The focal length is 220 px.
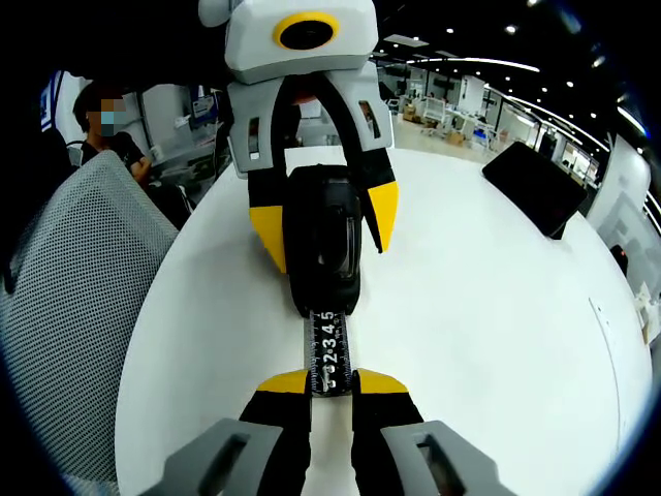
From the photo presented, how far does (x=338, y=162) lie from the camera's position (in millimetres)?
403

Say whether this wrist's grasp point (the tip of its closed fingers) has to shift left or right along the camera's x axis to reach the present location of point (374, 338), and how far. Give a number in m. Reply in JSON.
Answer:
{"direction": "right", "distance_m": 0.025}

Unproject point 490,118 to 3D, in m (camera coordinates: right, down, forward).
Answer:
(3.437, -3.158, 3.076)

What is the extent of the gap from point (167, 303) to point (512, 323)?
1.053 ft

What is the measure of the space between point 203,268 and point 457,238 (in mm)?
274

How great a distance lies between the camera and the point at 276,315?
160 millimetres

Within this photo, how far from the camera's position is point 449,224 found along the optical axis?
0.24 meters

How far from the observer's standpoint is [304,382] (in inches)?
3.48

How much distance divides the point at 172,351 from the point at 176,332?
1.8 cm

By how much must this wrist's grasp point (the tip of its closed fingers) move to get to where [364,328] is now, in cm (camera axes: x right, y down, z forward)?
(1.8, -1.4, 2.8)

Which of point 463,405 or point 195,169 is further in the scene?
point 195,169

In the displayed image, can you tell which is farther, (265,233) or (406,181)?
(406,181)

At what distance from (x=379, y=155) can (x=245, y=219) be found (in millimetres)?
186

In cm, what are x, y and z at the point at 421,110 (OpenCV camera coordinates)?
(174.3, -299.6, 328.6)

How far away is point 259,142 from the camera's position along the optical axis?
4.30 inches

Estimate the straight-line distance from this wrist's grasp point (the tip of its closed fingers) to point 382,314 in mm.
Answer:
53

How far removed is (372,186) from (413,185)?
21.9cm

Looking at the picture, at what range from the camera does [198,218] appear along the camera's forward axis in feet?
0.84

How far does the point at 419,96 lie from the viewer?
11.180ft

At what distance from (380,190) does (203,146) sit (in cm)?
115.9

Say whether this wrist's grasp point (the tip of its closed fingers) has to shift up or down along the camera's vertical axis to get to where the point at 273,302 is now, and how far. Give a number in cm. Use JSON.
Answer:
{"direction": "up", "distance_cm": 3.0}

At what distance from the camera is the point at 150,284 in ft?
0.63

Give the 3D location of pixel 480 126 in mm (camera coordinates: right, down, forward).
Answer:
(2804, -2582, 2856)

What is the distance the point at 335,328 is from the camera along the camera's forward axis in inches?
5.34

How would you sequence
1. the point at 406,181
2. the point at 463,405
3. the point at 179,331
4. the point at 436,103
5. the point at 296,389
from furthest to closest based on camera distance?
the point at 436,103 > the point at 406,181 > the point at 179,331 > the point at 463,405 > the point at 296,389

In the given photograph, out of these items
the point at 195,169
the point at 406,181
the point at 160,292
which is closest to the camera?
the point at 160,292

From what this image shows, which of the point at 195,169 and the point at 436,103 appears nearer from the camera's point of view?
the point at 195,169
